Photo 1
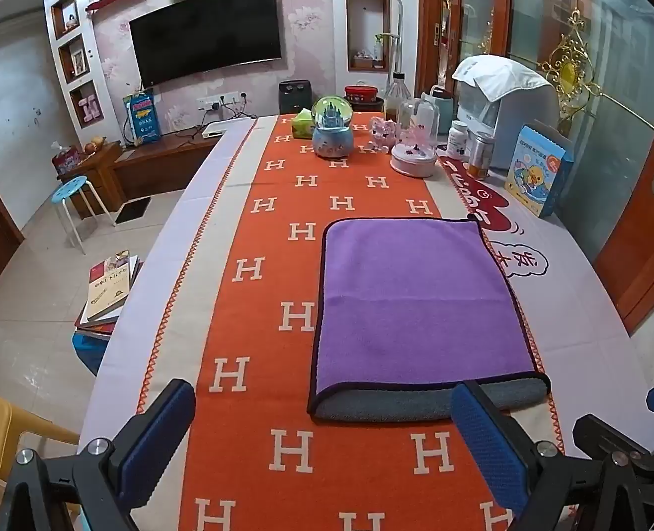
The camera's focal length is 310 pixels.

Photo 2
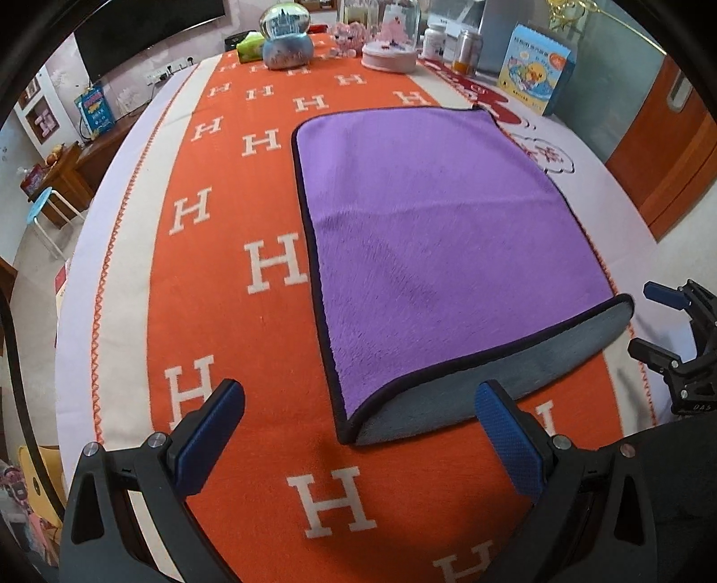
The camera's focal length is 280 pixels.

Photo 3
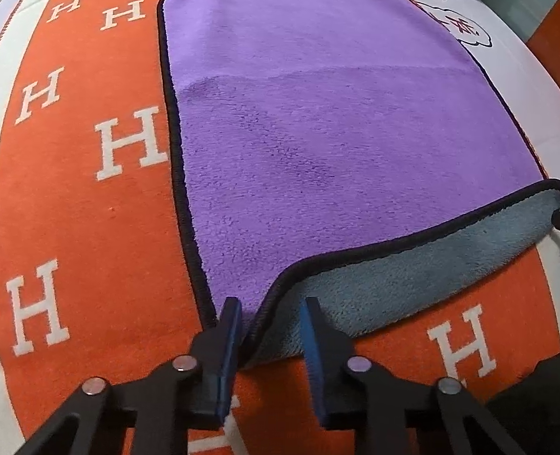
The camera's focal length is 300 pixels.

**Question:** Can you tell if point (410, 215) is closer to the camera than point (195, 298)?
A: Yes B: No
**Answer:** B: No

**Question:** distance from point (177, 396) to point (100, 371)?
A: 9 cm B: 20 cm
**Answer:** A: 9 cm

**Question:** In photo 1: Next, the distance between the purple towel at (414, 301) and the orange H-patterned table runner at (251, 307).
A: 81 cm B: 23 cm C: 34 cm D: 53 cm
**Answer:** B: 23 cm

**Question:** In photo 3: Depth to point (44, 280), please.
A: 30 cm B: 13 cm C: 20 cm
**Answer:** B: 13 cm

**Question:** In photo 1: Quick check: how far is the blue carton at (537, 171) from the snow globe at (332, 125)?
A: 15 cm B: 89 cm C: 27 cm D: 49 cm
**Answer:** D: 49 cm

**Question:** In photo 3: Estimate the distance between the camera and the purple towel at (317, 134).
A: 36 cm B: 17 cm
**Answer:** B: 17 cm

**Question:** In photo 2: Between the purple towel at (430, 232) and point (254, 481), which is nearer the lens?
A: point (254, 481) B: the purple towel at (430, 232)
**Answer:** A: point (254, 481)

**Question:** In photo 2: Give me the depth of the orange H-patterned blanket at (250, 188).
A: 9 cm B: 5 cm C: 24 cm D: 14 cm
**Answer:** C: 24 cm

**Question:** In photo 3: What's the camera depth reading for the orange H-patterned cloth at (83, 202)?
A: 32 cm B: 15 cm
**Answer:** B: 15 cm

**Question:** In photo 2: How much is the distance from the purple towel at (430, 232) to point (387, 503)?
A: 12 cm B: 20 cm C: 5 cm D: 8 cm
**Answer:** B: 20 cm

